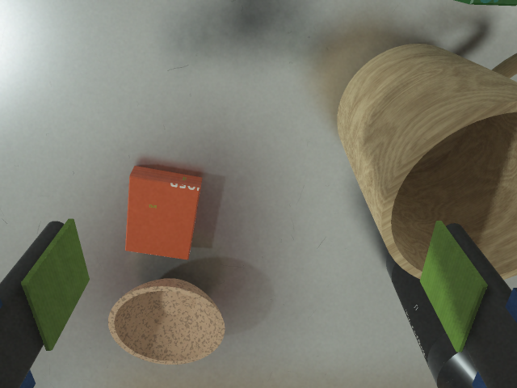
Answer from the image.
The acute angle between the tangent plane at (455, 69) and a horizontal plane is 89 degrees.
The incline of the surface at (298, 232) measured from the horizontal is 0 degrees.
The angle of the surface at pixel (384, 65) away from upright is 2 degrees.
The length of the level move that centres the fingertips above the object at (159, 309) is 182 millimeters.
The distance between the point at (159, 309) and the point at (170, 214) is 108 millimeters.
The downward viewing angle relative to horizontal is 58 degrees.
